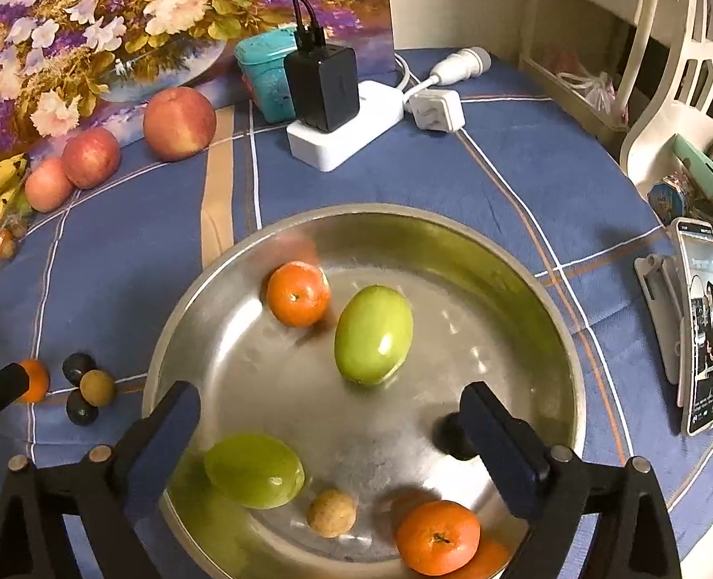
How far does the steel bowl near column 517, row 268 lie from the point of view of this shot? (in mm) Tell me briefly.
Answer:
Depth: 174 millimeters.
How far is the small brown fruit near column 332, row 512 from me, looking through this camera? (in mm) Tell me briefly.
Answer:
Depth: 129 millimeters.
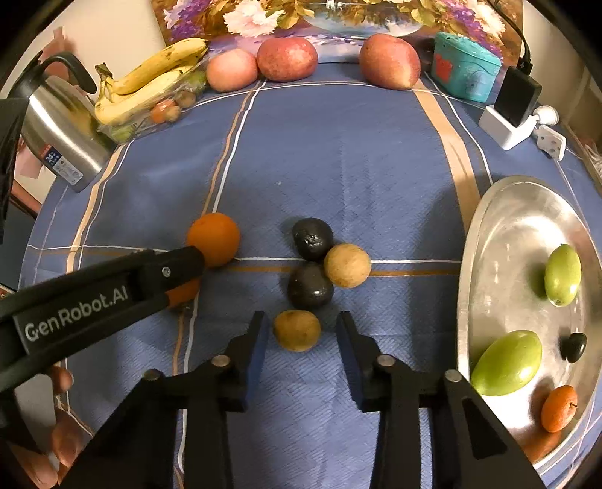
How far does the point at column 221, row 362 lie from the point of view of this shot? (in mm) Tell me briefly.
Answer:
Depth: 76 millimeters.
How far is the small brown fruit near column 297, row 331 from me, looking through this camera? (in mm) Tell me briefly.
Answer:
Depth: 115 millimeters.
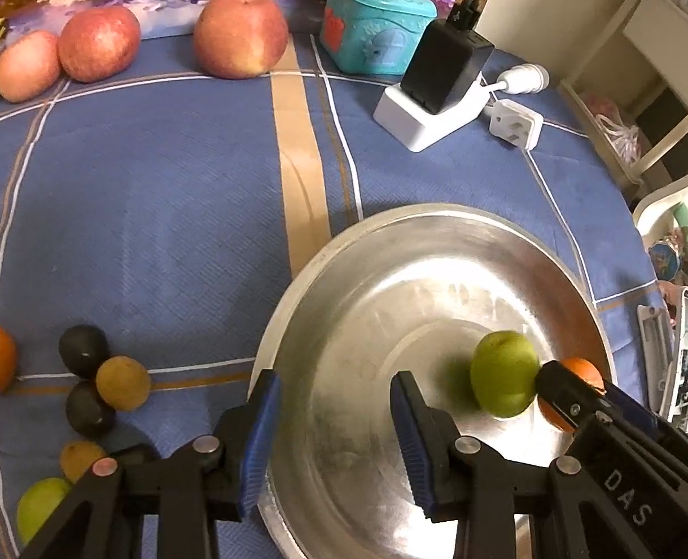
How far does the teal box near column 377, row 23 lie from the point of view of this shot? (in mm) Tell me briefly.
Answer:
Depth: 222 millimeters.
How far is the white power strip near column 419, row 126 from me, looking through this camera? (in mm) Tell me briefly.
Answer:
Depth: 231 millimeters.
